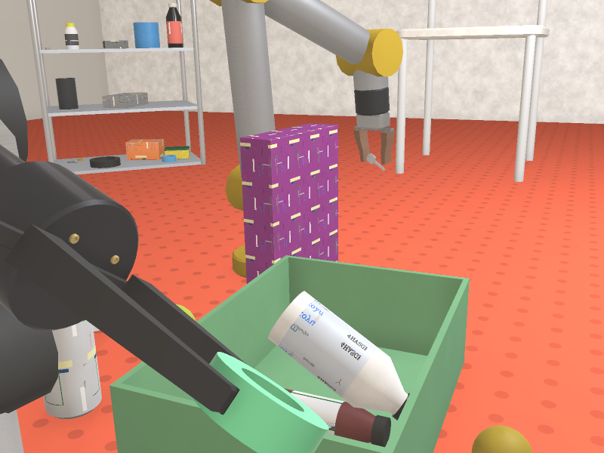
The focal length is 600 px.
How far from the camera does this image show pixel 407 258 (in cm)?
121.1

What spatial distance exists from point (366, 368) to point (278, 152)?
0.383m

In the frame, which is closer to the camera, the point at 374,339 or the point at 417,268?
the point at 374,339

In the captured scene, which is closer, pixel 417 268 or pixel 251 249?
pixel 251 249

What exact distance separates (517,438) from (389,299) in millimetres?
288

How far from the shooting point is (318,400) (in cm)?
64.8

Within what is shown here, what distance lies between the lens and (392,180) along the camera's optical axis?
1.927 m

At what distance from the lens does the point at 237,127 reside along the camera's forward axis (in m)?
1.069

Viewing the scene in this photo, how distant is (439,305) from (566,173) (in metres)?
1.397

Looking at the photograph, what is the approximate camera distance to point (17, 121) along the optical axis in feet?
1.343

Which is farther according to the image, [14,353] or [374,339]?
[374,339]

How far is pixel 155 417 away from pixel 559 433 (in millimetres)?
432

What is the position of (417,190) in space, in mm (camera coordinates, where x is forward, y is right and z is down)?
(1780, 341, -106)

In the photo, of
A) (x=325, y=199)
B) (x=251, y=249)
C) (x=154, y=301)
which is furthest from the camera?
(x=325, y=199)

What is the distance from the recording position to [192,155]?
237.0cm

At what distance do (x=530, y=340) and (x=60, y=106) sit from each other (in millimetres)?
1838

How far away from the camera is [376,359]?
61.4cm

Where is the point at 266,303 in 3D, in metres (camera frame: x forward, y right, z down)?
(0.816, -0.047, 0.105)

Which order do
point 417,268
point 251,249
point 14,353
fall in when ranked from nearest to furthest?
point 14,353 → point 251,249 → point 417,268

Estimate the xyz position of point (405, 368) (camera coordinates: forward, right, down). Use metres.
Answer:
(0.793, 0.136, 0.186)

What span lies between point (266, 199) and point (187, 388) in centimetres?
66.8

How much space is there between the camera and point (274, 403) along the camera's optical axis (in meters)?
0.227

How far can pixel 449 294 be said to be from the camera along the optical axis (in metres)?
0.787
